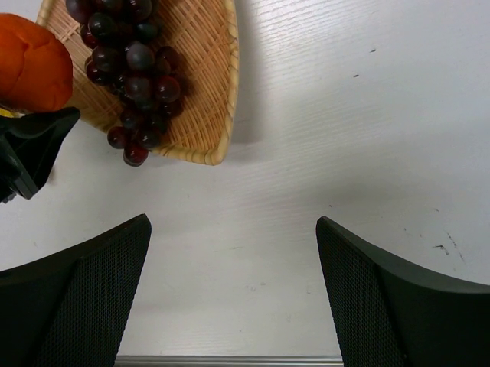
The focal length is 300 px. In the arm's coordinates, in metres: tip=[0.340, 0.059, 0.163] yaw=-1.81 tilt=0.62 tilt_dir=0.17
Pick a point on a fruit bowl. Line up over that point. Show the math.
Fruit bowl: pixel (200, 27)
Spot straight below the gripper: (282, 158)
Gap right in the image ≈ -0.073 m
Gap up in the image ≈ 0.113 m
Image right, in the arm's axes = (cos(yaw), sin(yaw)) = (cos(-1.81), sin(-1.81)) = (-0.237, -0.972)
Image up, in the arm's axes = (-sin(yaw), cos(yaw)) = (0.972, -0.237)
Move = gap right * image right + gap up * image up = -0.073 * (-0.237, -0.972) + 0.113 * (0.972, -0.237) = (0.127, 0.044) m
New position = tip + move = (0.340, 0.059) + (0.127, 0.044) = (0.467, 0.103) m
Distance to move = sqrt(0.127^2 + 0.044^2) = 0.134 m
Lined up already (within 0.02 m)? 0.134 >= 0.02, so no
